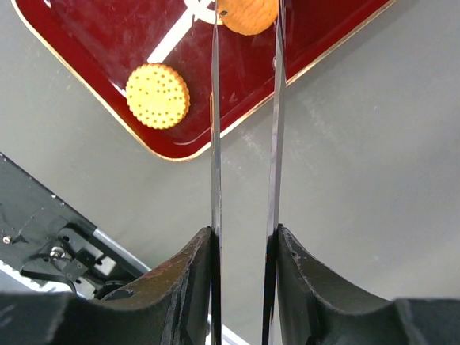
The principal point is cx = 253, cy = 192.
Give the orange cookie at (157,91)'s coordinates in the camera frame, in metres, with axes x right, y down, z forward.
-0.072, -0.076, 0.231
